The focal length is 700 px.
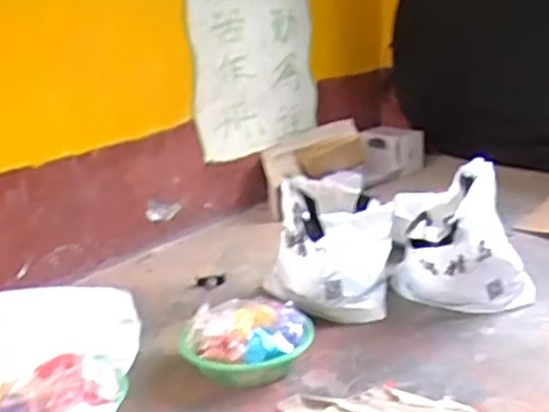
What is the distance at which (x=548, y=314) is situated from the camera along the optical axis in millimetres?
1466

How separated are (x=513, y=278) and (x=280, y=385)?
0.566m

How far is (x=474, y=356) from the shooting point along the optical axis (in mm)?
1304

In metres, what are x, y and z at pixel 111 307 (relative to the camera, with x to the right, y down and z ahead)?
(-0.345, 0.215, 1.482)

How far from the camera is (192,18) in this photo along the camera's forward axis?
206.4cm

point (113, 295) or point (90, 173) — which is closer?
point (113, 295)

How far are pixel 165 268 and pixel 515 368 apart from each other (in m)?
0.945

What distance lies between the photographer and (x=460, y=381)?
1.222 metres

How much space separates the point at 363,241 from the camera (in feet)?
5.248

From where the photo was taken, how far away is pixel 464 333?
138.7 cm

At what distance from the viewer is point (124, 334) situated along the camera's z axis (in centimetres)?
143.0

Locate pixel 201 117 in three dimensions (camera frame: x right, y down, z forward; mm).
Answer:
(-236, -288, 2260)

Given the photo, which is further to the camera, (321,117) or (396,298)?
(321,117)

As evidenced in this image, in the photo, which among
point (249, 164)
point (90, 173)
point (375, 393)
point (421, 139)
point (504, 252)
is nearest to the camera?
point (375, 393)

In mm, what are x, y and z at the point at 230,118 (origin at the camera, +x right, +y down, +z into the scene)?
(-142, -283, 2267)

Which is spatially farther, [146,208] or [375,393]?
[146,208]

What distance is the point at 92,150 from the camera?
1878 mm

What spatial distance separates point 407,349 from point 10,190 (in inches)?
38.54

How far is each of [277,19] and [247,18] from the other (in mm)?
139

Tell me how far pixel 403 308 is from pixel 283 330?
1.190ft

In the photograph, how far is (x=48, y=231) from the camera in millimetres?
1732

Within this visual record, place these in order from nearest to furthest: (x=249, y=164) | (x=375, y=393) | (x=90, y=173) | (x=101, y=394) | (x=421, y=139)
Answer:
(x=101, y=394) → (x=375, y=393) → (x=90, y=173) → (x=249, y=164) → (x=421, y=139)

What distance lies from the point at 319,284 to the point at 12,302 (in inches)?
24.49
